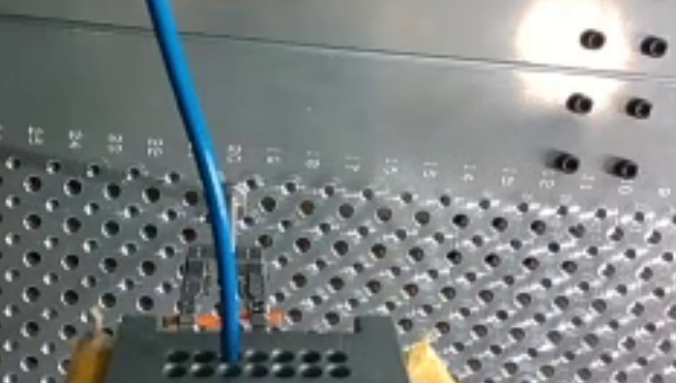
Prompt: distance from camera to point 137,227? Use centimeters. No need to be exact. Say it as you would aloud.
Response: forty-four centimetres

Prompt: Estimate the distance between the camera and point 587,378. Use centimeters. No need to be exact. Say it as you would aloud.
Response: forty-nine centimetres

Prompt: Give the depth of point 323,68 relative to the camera. Use centimeters. No need to be exact. Say it as you would aloud.
Response: forty-three centimetres

Prompt: What distance separates point 587,378 from point 358,282? Use centimeters. No need to be exact. Say it as you would aloud.
Response: fourteen centimetres

Prompt: Can you tell how far point 575,250 is from the camera? Use centimeters. No need to be exact. Say it as you would aloud.
Response: forty-seven centimetres

Prompt: Tell me the distance between point 575,250 and point 323,68. Use centimeters. No need to be exact. Say it as you would aloud.
Response: sixteen centimetres

Prompt: Depth estimate for point 378,236, please. Use centimeters. No need to be exact. Say it as you would aloud.
Response: forty-six centimetres

Prompt: Need depth of point 358,282 from the camera. Use centimeters. No need to be exact. Say it as you would aloud.
Response: forty-six centimetres

